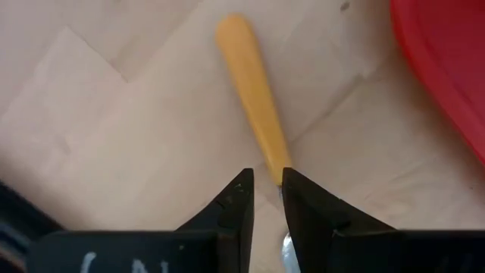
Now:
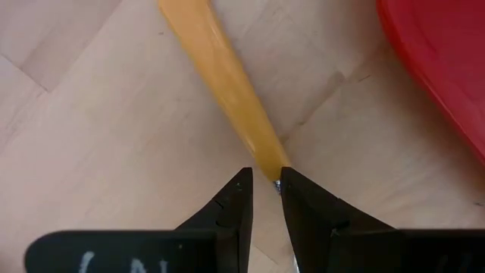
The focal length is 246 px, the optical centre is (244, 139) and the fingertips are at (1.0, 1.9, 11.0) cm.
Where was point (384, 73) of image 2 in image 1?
[398, 75]
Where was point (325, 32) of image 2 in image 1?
[350, 40]
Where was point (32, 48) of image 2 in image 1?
[120, 48]
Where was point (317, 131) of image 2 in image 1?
[336, 124]
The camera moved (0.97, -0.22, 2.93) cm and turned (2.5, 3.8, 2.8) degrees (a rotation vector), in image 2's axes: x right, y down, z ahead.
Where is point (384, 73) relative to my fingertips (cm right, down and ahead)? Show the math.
Same point in image 1: (398, 75)
Lens distortion: small
With the camera's turn undone = (398, 75) rotated by (-2.5, -3.8, -2.8) degrees = (372, 82)
Shift in x = 372 - 384 = -12 px
Pixels from centre = 372 - 244 = 128 px
Depth = (focal length · move right - pixels from centre · move ahead) / shift = (246 · 0.97 - 128 · 2.93) / (-12) = (238.62 - 375.04) / (-12) = -136.42 / (-12) = 11.4 cm
Right of the camera = (x - centre x) · depth / focal length = (384 - 244) · 11.4 / 246 = 6.5 cm
Down from the camera = (y - centre y) · depth / focal length = (73 - 139) · 11.4 / 246 = -3.1 cm
From the fingertips = (right, down, depth) - fingertips = (6.5, -3.1, 11.4) - (1.0, 1.9, 11.0) = (5.5, -5.0, 0.4) cm
Between the fingers? no
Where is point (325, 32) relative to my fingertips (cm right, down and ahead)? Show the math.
Same point in image 1: (350, 40)
Lens distortion: small
With the camera's turn undone = (350, 40) rotated by (-2.5, -3.8, -2.8) degrees = (325, 50)
Shift in y = 50 - 32 = 18 px
Pixels from centre = 50 - 139 = -89 px
Depth = (focal length · move down - pixels from centre · move ahead) / shift = (246 · (-0.22) - (-89) · 2.93) / 18 = (-54.12 - (-260.77)) / 18 = 206.65 / 18 = 11.5 cm
Right of the camera = (x - centre x) · depth / focal length = (325 - 244) · 11.5 / 246 = 3.8 cm
Down from the camera = (y - centre y) · depth / focal length = (32 - 139) · 11.5 / 246 = -5.0 cm
From the fingertips = (right, down, depth) - fingertips = (3.8, -5.0, 11.5) - (1.0, 1.9, 11.0) = (2.8, -6.9, 0.5) cm
Between the fingers? no
